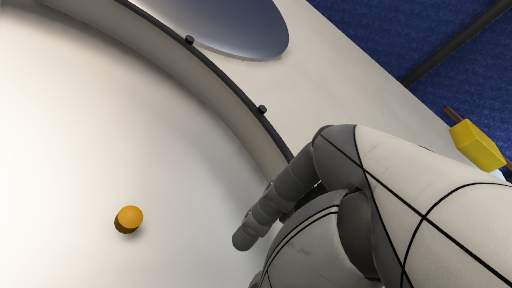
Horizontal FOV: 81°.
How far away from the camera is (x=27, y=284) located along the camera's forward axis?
26.8 centimetres

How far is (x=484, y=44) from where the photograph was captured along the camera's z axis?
1625 millimetres

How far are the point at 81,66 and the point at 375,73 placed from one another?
128.9 centimetres

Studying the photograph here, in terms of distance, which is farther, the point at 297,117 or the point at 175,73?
the point at 297,117

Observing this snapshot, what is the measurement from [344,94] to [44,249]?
36.76 inches

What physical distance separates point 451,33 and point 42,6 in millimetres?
1864

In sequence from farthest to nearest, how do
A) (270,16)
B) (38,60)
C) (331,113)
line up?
(270,16)
(331,113)
(38,60)

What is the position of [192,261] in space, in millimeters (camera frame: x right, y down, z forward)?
(-77, 143, 366)

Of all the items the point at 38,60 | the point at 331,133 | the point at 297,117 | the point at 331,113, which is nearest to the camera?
the point at 331,133

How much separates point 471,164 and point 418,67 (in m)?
0.621

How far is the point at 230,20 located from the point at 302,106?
0.992 ft

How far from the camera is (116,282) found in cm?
30.8

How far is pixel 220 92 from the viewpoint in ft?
1.689

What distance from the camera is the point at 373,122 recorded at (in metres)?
1.027

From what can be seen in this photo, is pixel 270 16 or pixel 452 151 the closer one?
pixel 270 16

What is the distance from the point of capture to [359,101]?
1.070m

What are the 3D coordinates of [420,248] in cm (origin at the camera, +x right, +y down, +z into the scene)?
(3.3, 2.1, 6.0)

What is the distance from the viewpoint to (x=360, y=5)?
1.677 metres

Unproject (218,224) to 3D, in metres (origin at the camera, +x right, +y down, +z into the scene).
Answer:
(-0.052, 0.112, 0.418)

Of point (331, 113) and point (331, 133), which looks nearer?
point (331, 133)

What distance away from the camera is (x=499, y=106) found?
5.854ft

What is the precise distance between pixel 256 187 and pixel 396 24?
63.12 inches

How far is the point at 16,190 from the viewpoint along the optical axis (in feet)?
1.001
